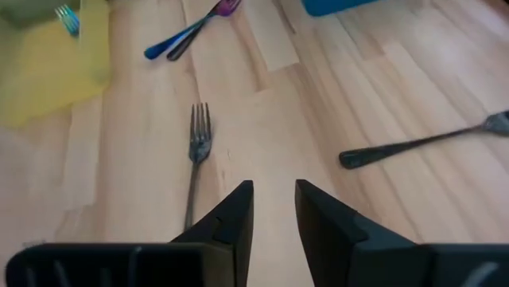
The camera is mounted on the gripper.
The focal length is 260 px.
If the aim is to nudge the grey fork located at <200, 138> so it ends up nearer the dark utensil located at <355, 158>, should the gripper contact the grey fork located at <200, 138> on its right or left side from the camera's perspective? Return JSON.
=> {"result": "left"}
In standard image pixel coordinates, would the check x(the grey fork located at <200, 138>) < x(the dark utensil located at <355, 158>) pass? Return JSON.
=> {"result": "yes"}
